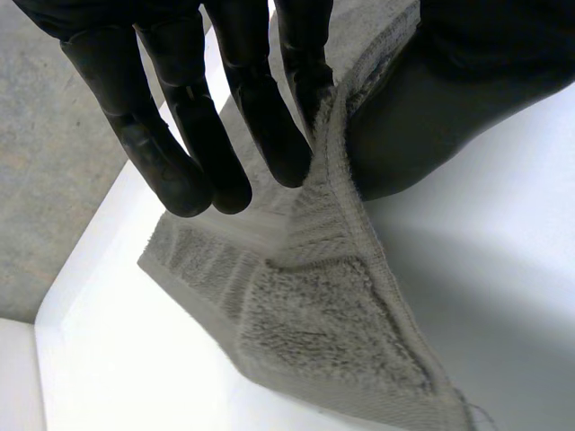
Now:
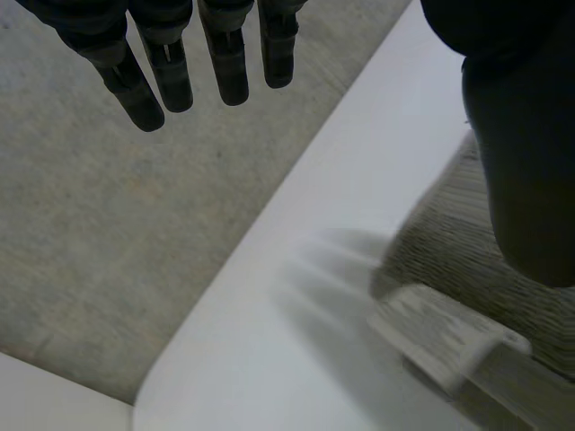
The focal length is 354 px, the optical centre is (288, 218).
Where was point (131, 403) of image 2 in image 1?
[32, 322]
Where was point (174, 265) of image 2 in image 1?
[52, 215]
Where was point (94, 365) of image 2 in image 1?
out of view
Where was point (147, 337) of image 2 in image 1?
[37, 272]
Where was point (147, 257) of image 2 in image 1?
[26, 211]
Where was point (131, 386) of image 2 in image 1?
[29, 311]
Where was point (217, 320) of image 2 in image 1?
[92, 252]
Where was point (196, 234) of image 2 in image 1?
[67, 189]
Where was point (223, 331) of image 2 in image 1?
[96, 259]
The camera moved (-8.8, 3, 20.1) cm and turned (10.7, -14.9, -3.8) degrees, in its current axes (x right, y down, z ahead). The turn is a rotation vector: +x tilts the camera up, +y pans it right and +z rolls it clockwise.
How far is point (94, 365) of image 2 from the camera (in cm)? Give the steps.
Match in image 1: out of view, so can't triangulate
Estimated depth ≈ 47.7 cm
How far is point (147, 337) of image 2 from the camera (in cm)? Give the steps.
Match in image 1: (37, 272)
Lens distortion: small
Without the rotation = (37, 272) rotated by (-10.7, 14.9, 3.8) degrees = (145, 318)
Disparity in y = 318 − 337 = -19 px
Pixels from centre = 318 − 218 = 100 px
Depth = (focal length × move down − pixels from centre × move ahead) ÷ disparity = (354 × 3 − 100 × 20.1) ÷ (-19) = (1062 − 2010) ÷ (-19) = -948 ÷ (-19) = 49.9 cm
